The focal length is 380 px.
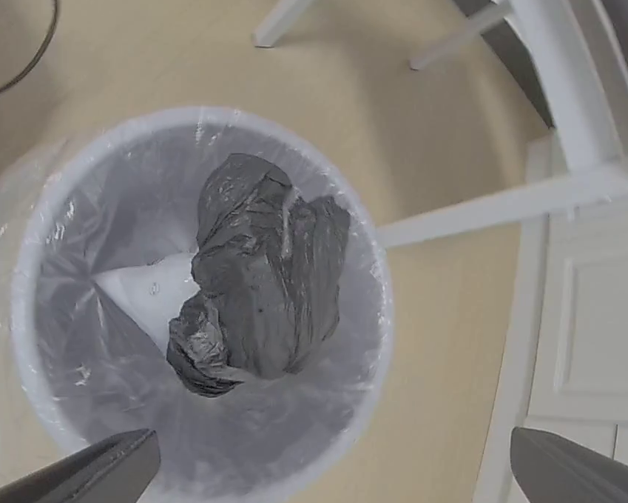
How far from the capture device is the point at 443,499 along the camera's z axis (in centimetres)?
61.0

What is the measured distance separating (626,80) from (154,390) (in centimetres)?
37.4

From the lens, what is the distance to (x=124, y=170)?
0.196 m

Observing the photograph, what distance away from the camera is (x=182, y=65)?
0.459 metres

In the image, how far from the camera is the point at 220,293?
21.1cm

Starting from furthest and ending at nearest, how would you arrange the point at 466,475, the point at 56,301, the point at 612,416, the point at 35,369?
1. the point at 466,475
2. the point at 612,416
3. the point at 56,301
4. the point at 35,369

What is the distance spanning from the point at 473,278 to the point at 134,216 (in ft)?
2.297

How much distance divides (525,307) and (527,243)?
0.177 m

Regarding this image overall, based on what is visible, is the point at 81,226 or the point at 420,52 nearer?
the point at 81,226

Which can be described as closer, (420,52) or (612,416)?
(612,416)

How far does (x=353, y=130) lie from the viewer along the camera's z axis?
24.37 inches

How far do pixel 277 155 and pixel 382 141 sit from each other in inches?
17.90

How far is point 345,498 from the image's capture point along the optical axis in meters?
0.495

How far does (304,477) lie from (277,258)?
131 millimetres

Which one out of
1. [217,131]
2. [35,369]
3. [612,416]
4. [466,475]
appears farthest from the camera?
[466,475]

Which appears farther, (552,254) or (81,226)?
(552,254)

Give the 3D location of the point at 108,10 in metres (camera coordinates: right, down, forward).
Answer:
(-0.265, -0.304, 0.406)

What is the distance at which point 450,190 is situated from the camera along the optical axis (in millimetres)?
762

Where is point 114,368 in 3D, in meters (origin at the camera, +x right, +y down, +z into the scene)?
(-0.118, 0.068, 0.206)

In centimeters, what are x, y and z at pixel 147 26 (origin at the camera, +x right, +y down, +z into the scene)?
(-21.9, -29.2, 43.6)

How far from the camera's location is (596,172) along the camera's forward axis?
0.237m

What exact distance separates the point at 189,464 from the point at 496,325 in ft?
2.525

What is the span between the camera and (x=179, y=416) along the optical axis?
0.715 ft
